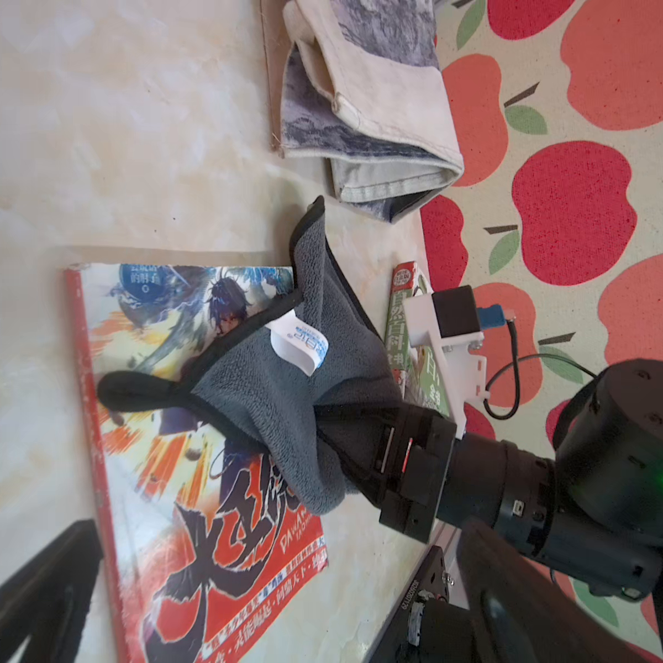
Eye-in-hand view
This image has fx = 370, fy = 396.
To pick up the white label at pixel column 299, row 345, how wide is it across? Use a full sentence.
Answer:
For the white label at pixel column 299, row 345, the width is 2.9 centimeters.
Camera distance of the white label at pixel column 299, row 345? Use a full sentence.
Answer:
Relative to the camera, the white label at pixel column 299, row 345 sits at a depth of 24.3 centimeters.
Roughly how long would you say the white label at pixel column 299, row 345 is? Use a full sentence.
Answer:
The longest visible dimension of the white label at pixel column 299, row 345 is 4.2 centimeters.
